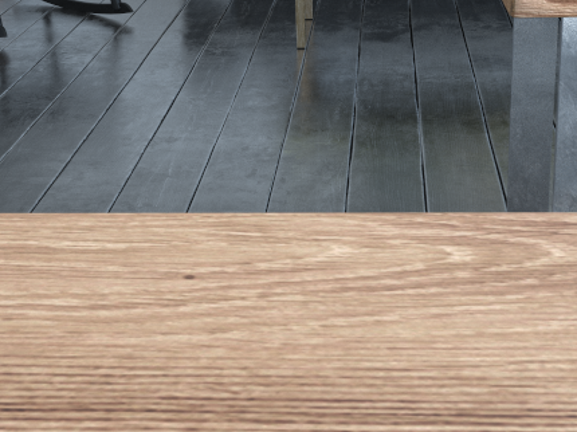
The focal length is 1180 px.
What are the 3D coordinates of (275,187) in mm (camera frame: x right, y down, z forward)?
(-29, -66, 2696)

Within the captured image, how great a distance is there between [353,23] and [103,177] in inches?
65.0

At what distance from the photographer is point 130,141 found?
3.04 meters

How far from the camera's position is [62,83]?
357 cm

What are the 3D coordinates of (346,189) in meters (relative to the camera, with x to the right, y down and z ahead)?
(0.13, -0.06, 2.69)

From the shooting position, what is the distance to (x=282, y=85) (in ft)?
11.4

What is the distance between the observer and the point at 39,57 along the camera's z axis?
3.88 metres

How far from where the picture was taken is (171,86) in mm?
3503

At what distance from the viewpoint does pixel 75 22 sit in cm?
436

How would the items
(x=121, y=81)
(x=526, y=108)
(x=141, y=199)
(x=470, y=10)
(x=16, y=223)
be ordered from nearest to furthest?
(x=16, y=223)
(x=526, y=108)
(x=141, y=199)
(x=121, y=81)
(x=470, y=10)

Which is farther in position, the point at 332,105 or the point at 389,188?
the point at 332,105

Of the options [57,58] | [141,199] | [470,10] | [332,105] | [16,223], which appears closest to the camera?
[16,223]

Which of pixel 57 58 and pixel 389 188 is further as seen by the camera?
pixel 57 58

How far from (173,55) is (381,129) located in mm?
1043

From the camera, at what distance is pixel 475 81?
11.4 ft

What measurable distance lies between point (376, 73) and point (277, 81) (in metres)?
0.31

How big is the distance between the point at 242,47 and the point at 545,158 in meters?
1.82

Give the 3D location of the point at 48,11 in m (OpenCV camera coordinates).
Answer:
(-0.93, -0.79, 4.55)

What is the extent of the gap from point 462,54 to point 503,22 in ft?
1.54

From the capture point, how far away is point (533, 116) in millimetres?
2239

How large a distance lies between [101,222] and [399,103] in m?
3.09

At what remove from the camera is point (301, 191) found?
105 inches

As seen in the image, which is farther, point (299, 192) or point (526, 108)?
point (299, 192)
